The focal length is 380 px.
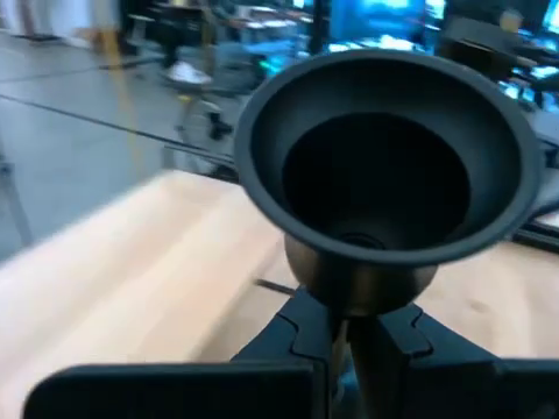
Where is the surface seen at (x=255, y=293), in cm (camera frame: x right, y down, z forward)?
(-3.3, 11.8, 52.7)

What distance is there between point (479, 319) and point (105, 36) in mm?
6738

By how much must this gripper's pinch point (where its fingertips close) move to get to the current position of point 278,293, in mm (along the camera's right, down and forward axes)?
(-16, 98, 420)

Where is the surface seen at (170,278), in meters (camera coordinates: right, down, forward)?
(-0.091, 0.058, 0.321)

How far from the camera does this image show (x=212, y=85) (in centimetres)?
471.8

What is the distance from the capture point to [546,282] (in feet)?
1.91

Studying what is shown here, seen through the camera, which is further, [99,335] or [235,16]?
[235,16]

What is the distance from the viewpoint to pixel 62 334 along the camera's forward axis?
0.27 metres

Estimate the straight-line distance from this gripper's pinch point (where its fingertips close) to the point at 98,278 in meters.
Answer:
0.27

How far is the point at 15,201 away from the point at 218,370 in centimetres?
281.7

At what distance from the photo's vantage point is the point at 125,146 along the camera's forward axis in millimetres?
3222

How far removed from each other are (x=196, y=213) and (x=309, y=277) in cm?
35.9

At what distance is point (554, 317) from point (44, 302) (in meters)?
0.62

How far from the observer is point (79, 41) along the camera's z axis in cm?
598.3

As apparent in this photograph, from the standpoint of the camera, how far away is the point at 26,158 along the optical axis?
2887 millimetres

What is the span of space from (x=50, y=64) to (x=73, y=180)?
352.6 cm

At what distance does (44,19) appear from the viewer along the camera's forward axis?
553.9 centimetres

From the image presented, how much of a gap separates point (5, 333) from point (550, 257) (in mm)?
774

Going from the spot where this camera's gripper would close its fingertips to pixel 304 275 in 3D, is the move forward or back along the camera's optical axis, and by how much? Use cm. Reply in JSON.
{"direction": "back", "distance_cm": 3.7}

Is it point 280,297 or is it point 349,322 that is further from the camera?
point 280,297

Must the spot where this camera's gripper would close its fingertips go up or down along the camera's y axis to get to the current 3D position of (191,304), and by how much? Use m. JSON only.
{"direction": "down", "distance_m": 0.054}

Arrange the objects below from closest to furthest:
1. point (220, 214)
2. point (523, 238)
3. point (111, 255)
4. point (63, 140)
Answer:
1. point (111, 255)
2. point (220, 214)
3. point (523, 238)
4. point (63, 140)

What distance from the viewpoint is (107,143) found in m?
3.24

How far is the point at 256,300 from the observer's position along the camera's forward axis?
51.5 cm

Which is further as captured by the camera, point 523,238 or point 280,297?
point 523,238

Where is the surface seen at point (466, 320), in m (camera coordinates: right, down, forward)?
(0.257, 0.153, 0.501)

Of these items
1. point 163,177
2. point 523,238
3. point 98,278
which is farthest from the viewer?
point 523,238
